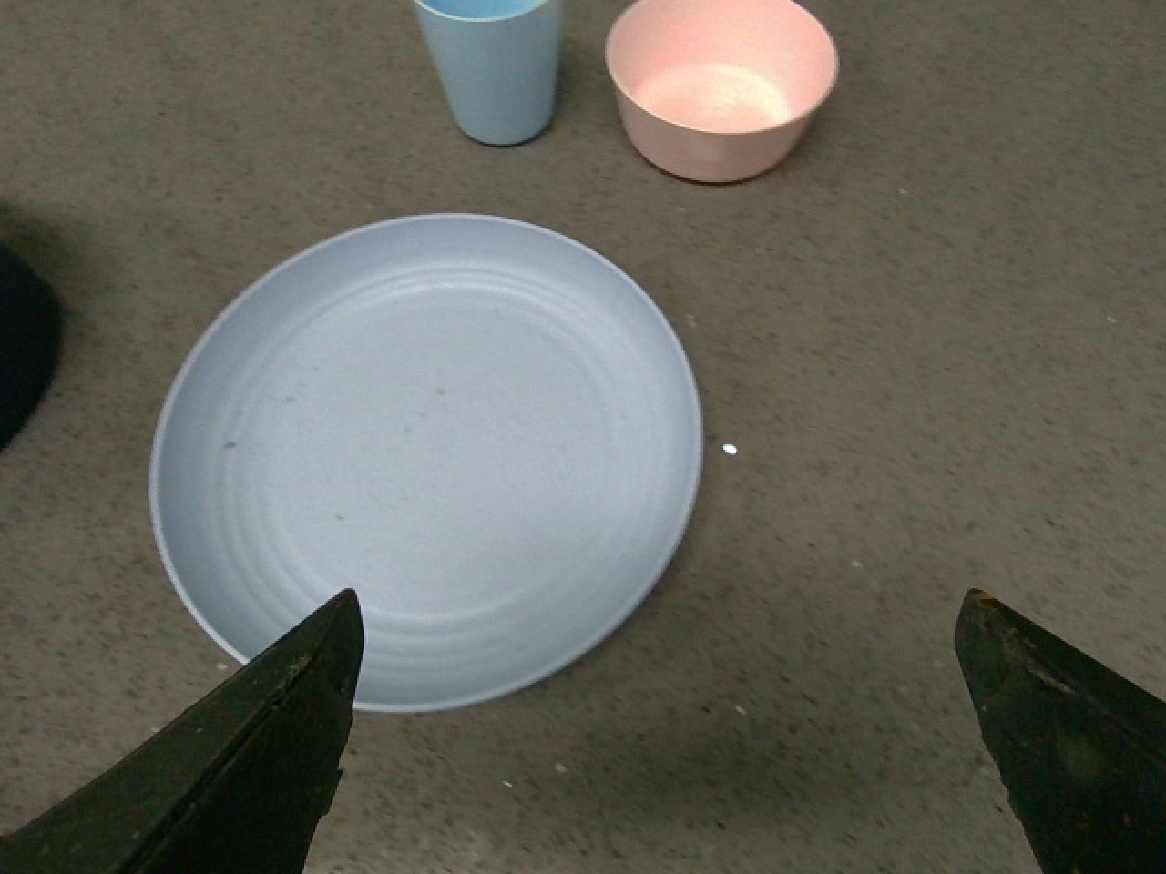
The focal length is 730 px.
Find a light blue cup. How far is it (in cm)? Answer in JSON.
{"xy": [489, 62], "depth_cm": 35.2}
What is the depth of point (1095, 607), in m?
0.29
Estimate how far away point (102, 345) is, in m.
0.35
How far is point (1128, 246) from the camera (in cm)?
36.8
